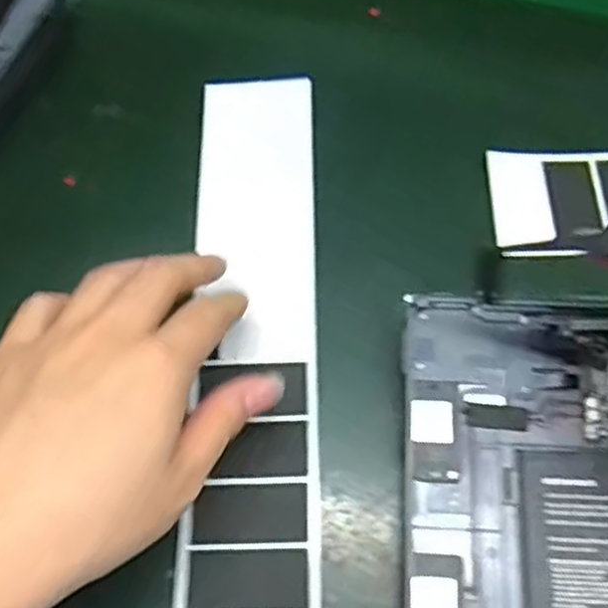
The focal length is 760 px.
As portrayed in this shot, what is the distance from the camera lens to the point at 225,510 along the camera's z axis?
1.047ft

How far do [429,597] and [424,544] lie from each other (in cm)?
1.9

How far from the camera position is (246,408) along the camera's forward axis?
29.6 cm

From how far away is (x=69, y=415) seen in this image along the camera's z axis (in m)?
0.244

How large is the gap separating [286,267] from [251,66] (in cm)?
12.6

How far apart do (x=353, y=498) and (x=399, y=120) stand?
202 millimetres

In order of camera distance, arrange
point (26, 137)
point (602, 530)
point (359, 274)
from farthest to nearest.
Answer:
point (26, 137) > point (359, 274) > point (602, 530)

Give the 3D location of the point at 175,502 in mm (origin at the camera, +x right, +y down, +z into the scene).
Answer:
(-45, 69, 263)

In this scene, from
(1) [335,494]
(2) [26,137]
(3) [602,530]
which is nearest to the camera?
(3) [602,530]

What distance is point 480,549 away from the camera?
11.21 inches

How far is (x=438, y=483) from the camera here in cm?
29.5

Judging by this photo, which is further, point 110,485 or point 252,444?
point 252,444

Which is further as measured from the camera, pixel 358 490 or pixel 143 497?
pixel 358 490

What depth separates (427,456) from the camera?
298 millimetres

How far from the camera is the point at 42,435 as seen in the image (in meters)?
0.241

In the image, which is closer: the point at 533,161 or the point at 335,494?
the point at 335,494

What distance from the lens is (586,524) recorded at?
0.933ft

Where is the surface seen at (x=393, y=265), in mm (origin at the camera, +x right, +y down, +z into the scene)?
(43, -19, 364)

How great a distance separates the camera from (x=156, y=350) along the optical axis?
0.261m

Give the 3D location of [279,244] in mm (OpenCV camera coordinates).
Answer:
(-12, -29, 368)

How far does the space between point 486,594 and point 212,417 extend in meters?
0.120

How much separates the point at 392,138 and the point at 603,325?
0.150 m

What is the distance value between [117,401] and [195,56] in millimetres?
233
